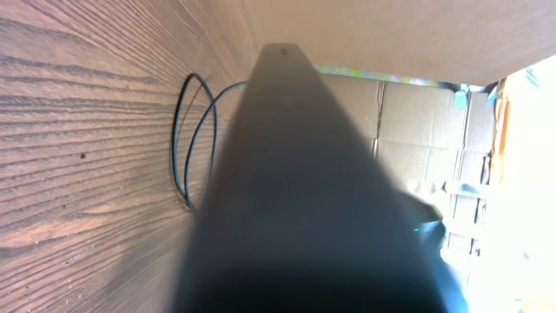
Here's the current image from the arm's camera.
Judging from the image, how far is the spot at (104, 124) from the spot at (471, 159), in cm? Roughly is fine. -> 116
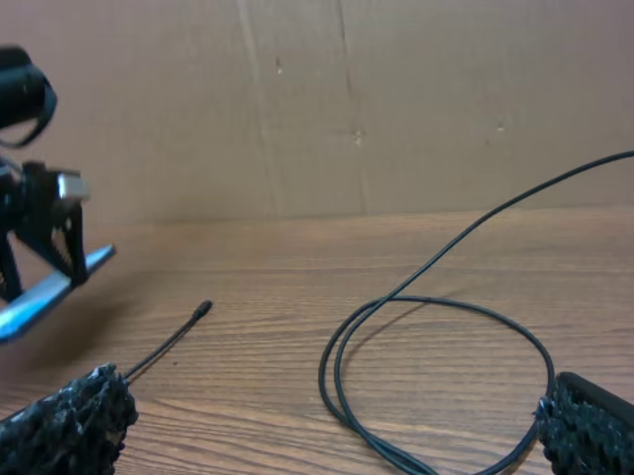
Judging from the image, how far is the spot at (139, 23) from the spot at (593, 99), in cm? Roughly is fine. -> 63
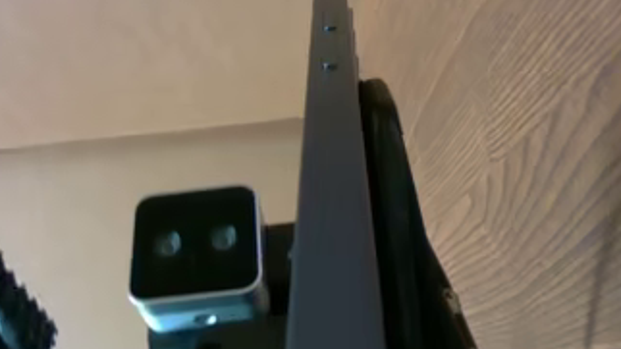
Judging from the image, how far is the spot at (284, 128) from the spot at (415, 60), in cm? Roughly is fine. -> 51
